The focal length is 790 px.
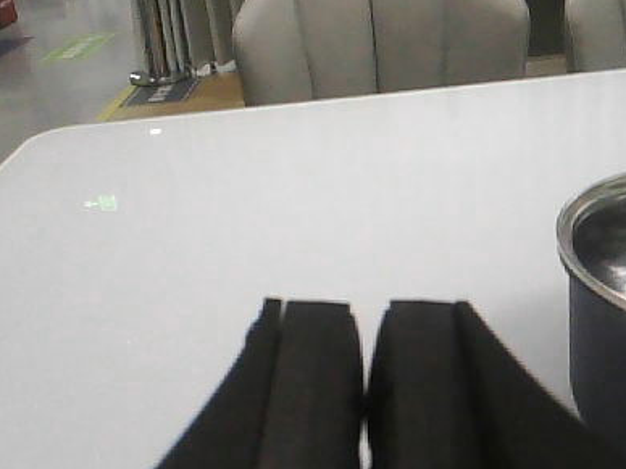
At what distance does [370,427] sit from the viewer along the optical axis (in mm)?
93

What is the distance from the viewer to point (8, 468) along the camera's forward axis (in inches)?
15.96

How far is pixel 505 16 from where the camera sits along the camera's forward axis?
3.894ft

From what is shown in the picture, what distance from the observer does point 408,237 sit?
0.569m

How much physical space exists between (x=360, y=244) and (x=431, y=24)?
79.9 centimetres

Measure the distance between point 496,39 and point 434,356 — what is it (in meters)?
1.188

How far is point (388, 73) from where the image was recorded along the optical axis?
132.1cm

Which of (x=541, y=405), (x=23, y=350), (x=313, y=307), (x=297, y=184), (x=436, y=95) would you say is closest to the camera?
(x=541, y=405)

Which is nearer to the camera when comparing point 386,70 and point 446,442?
point 446,442

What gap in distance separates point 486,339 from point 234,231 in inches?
20.70

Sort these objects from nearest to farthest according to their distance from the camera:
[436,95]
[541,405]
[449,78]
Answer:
1. [541,405]
2. [436,95]
3. [449,78]

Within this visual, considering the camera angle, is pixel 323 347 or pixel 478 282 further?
pixel 478 282

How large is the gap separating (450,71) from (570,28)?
204 mm

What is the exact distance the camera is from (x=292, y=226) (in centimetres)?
60.9

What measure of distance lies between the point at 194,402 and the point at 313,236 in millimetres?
191

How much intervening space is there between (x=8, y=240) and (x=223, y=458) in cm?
61.7

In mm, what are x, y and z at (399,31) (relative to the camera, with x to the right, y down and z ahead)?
(143, -339, 1291)

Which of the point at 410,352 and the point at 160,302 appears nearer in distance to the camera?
the point at 410,352

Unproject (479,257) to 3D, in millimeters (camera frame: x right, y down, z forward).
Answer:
(113, 15, 530)

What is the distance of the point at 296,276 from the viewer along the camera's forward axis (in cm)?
54.0

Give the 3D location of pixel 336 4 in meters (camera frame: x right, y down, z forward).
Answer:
(0.038, -0.380, 1.278)

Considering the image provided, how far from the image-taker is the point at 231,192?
0.685 meters

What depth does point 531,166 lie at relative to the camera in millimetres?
660
